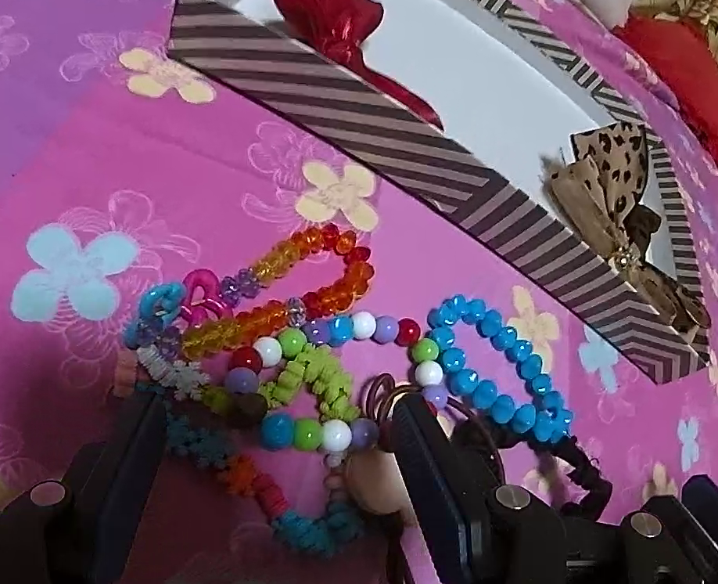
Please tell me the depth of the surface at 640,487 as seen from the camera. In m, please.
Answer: roughly 0.214 metres
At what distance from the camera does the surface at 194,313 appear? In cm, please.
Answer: roughly 13.9 centimetres
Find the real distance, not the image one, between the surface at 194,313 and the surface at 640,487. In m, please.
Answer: roughly 0.239 metres
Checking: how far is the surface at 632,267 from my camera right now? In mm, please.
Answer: roughly 253 millimetres
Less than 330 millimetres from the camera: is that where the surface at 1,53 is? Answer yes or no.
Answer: yes
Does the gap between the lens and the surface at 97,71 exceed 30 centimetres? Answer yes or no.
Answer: no
